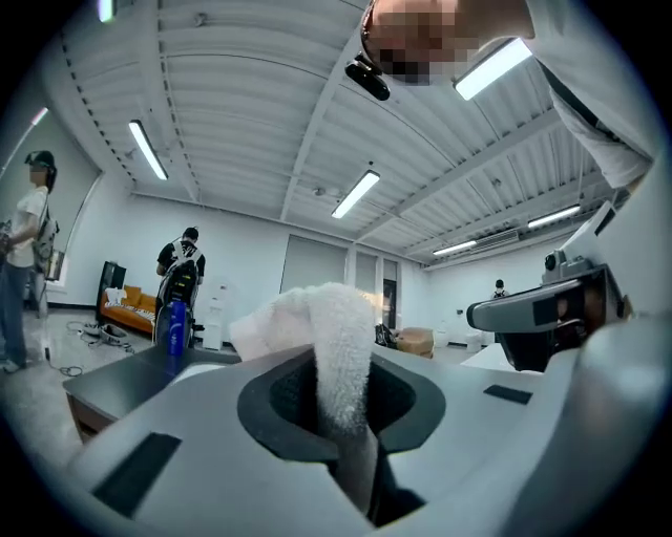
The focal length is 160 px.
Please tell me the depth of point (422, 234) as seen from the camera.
383.8cm
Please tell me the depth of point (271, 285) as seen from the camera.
316.1cm
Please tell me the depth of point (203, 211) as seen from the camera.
266.4cm
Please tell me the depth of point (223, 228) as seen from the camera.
284.4cm
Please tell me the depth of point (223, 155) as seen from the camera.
176.8cm
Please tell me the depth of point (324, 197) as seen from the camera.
279.6cm
